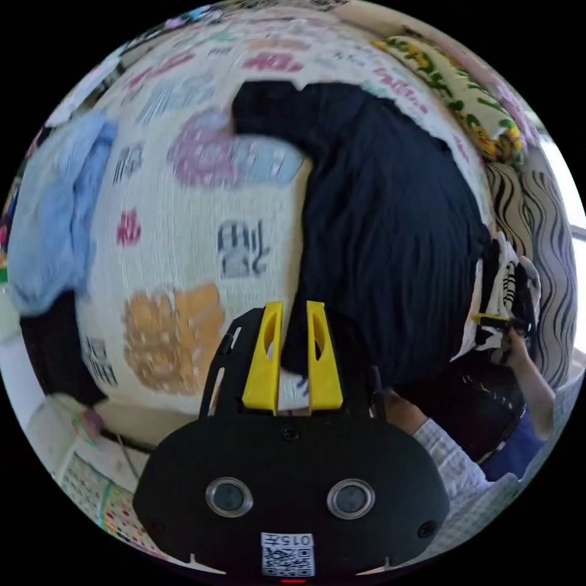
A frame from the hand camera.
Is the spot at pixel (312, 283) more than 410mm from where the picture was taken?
nope

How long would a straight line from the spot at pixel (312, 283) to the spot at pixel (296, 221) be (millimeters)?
76mm

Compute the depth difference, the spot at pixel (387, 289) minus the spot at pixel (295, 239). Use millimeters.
39mm

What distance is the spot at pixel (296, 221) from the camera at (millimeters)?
190mm

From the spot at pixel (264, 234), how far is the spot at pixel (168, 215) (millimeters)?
120mm

